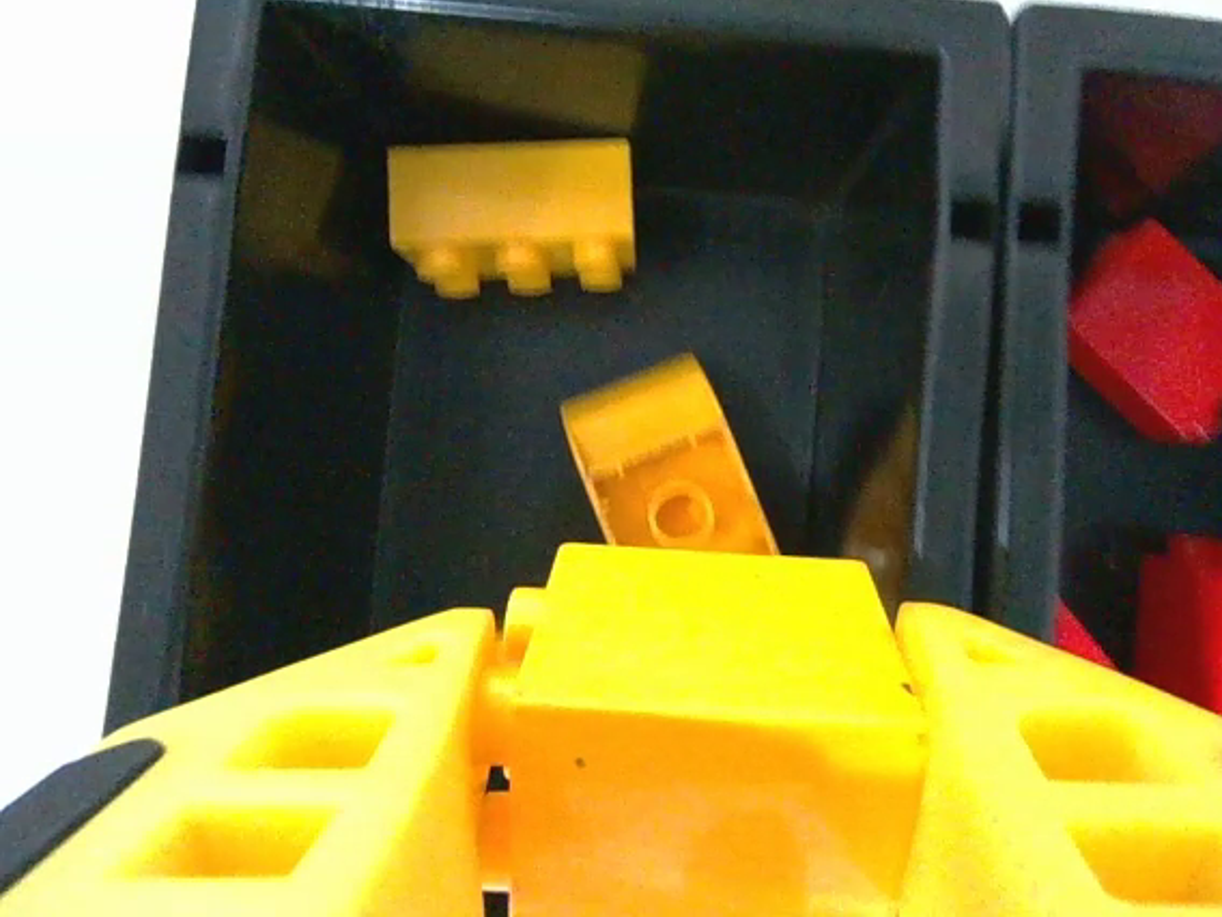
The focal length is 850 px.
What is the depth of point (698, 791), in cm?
7.3
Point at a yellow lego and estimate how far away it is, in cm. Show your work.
Location: (519, 212)
Edge pixels: (389, 224), (630, 214)
Size in pixels = sqrt((630 - 389)^2 + (224 - 214)^2) = 241 px
Real size: about 4.7 cm
Distance = focal length * real size / size in pixels = 850 * 4.7 / 241 = 16.6 cm
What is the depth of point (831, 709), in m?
0.07
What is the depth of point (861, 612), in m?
0.09
